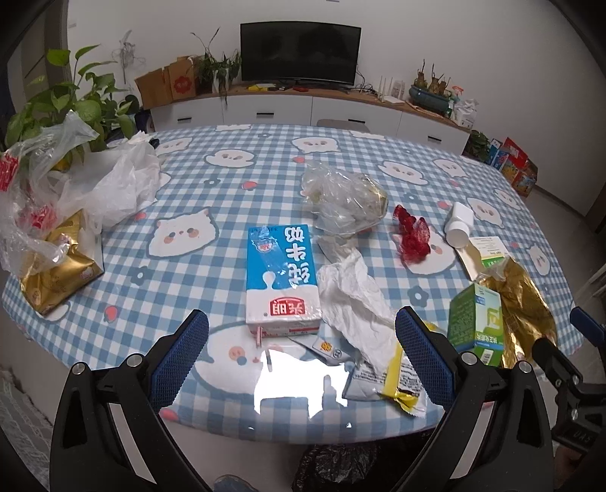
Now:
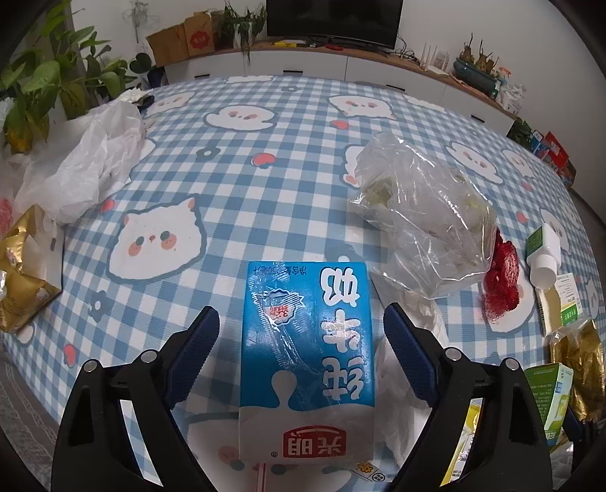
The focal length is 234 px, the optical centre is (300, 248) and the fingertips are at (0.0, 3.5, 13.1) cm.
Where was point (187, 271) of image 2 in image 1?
[208, 247]
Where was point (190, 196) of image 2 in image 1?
[204, 208]
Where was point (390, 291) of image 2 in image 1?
[327, 245]
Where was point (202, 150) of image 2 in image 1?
[207, 181]
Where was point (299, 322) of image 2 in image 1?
[275, 250]
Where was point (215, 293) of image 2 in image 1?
[226, 256]
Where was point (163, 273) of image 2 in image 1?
[191, 250]
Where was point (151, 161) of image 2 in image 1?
[170, 187]
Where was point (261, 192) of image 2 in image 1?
[250, 204]
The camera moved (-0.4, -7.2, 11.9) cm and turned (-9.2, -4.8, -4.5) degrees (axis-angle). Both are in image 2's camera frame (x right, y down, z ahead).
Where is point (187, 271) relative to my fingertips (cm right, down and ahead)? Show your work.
Same point in image 1: (208, 247)
Lens distortion: small
With the camera's turn undone = (208, 247) rotated by (9.2, 4.8, 4.5) degrees = (231, 203)
Disparity in y = 203 - 271 = -68 px
Pixels from centre = 203 - 248 = -45 px
Depth = (focal length × move down - pixels from centre × move ahead) / disparity = (234 × (-7.2) - (-45) × 11.9) / (-68) = (-1684.8 - (-535.5)) / (-68) = -1149.3 / (-68) = 16.9 cm
Right of the camera ≈ -9.0 cm
Down from the camera ≈ 1.8 cm
Offset = (right, down, depth) - fingertips = (-9.0, 1.8, 16.9) - (0.0, 3.5, 13.1) = (-9.0, -1.7, 3.8) cm
Would the fingertips close on that exact spot? no
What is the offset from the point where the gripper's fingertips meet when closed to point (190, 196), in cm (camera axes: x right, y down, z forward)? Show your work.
Same point in image 1: (204, 208)
Lens distortion: significant, but it mostly cancels in the depth
With the camera's turn undone = (204, 208) rotated by (9.2, 4.8, 4.5) degrees = (228, 163)
Disparity in x = 228 - 190 = 38 px
Pixels from centre = 228 - 300 = -72 px
Depth = (focal length × move right - pixels from centre × move ahead) / disparity = (234 × (-0.4) - (-72) × 11.9) / 38 = (-93.6 - (-856.8)) / 38 = 763.2 / 38 = 20.1 cm
Right of the camera ≈ -10.5 cm
Down from the camera ≈ -4.9 cm
Offset = (right, down, depth) - fingertips = (-10.5, -4.9, 20.1) - (0.0, 3.5, 13.1) = (-10.5, -8.4, 7.0) cm
Would the fingertips close on that exact spot? no
